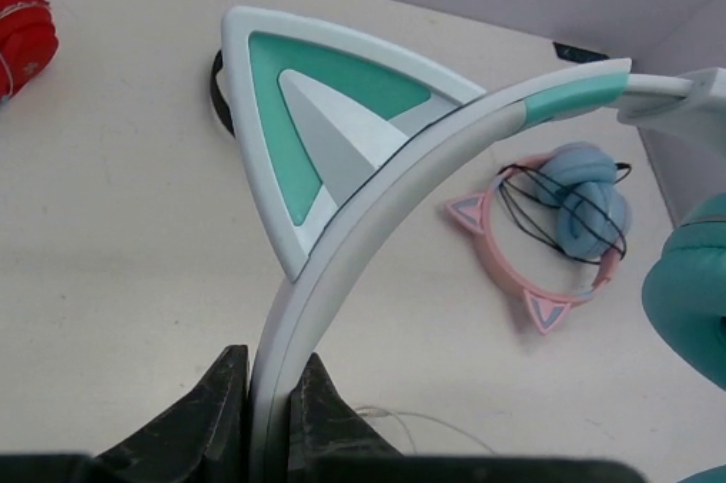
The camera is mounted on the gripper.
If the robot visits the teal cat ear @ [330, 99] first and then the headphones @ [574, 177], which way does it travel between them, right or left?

Right

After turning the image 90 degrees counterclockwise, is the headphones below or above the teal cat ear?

Above

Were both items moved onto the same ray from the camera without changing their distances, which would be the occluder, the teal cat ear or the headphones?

The teal cat ear

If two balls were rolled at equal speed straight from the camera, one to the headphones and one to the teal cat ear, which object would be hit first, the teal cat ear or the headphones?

The teal cat ear

